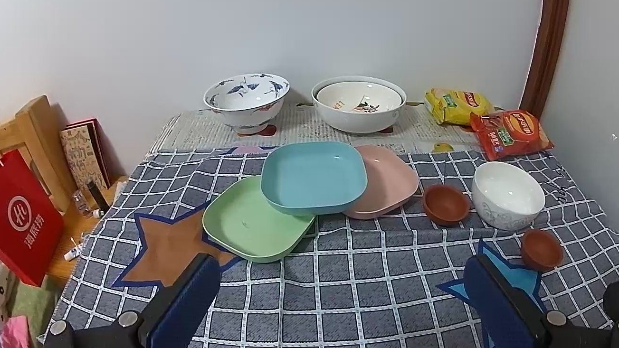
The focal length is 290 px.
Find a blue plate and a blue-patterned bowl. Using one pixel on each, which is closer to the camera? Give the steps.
Blue plate: pixel (306, 178), depth ≈ 43.2 cm
Blue-patterned bowl: pixel (243, 114), depth ≈ 50.9 cm
Comparison: 43.2 < 50.9
Closer: blue plate
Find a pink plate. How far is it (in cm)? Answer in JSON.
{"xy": [394, 182], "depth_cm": 46.7}
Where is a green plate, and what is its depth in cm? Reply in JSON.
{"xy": [241, 219], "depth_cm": 39.8}
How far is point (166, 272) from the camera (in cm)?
31.2
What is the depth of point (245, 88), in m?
0.631
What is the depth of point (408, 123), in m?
0.637
